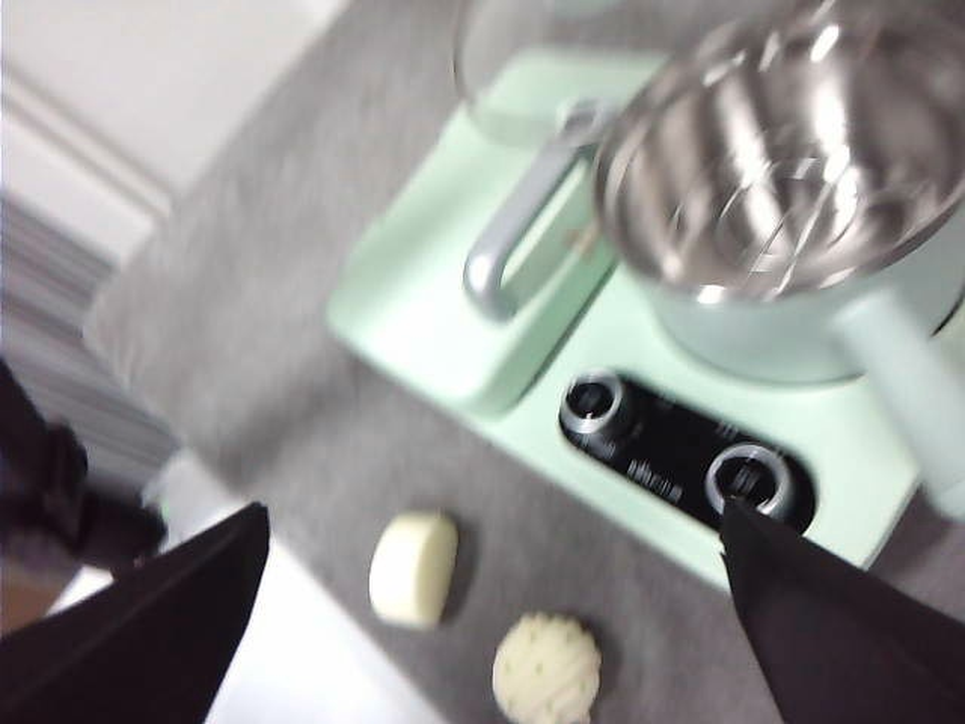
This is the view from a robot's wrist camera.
Question: the ridged bun @ (546, 667) less than 10 cm from the end effector fingertips
A. Yes B. No
Answer: B

Question: The smooth bun @ (415, 567), left or right of the fingertips, and how much?
A. right by 5 cm B. left by 5 cm
Answer: B

Question: vertical distance from gripper axis to the smooth bun @ (415, 567) (tool frame)?
A. up by 18 cm B. down by 18 cm
Answer: B

Question: would 10 cm of forward travel leave the gripper short of the smooth bun @ (415, 567)
A. Yes B. No
Answer: A

